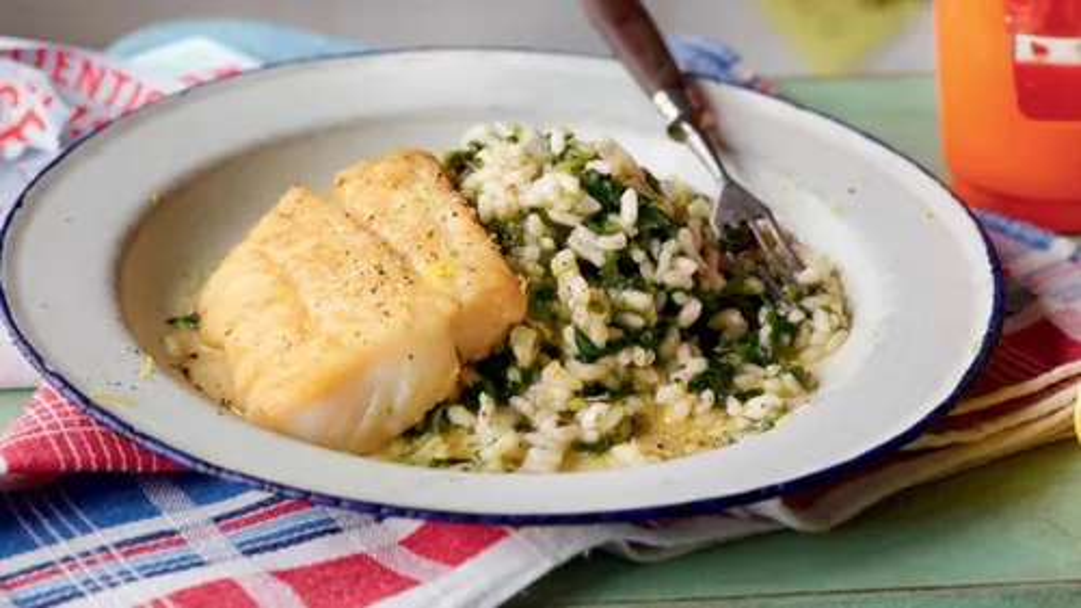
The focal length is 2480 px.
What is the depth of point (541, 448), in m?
0.65
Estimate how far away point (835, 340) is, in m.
0.70
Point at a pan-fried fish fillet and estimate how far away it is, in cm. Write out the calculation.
Pixel: (329, 327)
Endpoints: (238, 245), (422, 416)
Size in pixels = sqrt((422 - 238)^2 + (416 - 245)^2) = 251 px
Physical size ≈ 6.6 cm
Depth = focal length * physical size / size in pixels = 2480 * 6.6 / 251 = 65.2 cm
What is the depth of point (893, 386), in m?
0.64
